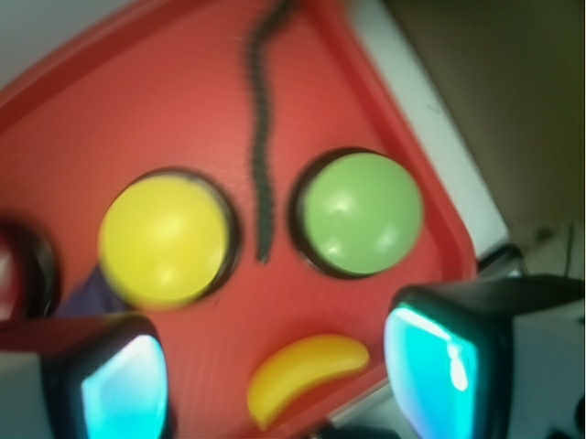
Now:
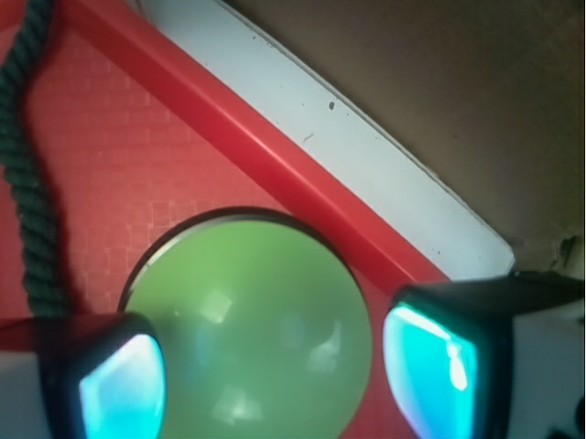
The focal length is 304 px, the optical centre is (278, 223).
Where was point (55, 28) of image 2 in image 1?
[289, 7]
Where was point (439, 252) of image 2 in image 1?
[463, 214]
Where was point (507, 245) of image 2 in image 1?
[505, 227]
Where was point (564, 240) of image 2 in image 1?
[538, 229]
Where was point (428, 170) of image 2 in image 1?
[475, 166]
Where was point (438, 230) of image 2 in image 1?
[467, 202]
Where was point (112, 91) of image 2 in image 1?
[314, 61]
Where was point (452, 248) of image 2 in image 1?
[472, 215]
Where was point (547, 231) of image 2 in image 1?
[529, 222]
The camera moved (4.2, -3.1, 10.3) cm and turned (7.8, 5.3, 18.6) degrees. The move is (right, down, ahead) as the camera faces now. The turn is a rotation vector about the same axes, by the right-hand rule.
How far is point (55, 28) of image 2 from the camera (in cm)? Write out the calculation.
In image 1: (289, 7)
Lens distortion: too large to triangulate
Depth ≈ 12.2 cm
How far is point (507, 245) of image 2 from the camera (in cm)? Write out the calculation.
In image 1: (505, 227)
Lens distortion: too large to triangulate
Depth ≈ 14.1 cm
